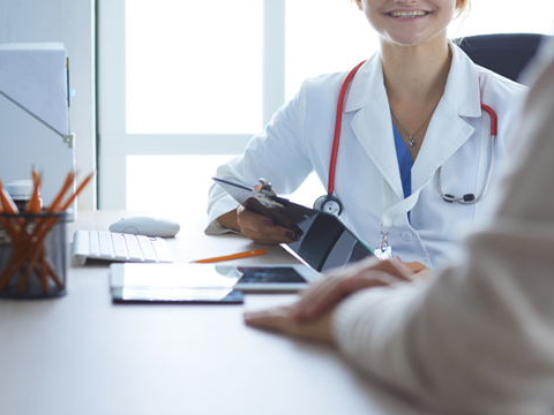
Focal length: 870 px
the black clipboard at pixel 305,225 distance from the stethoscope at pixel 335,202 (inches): 7.8
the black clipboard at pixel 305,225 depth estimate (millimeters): 1237
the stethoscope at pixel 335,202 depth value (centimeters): 141.8
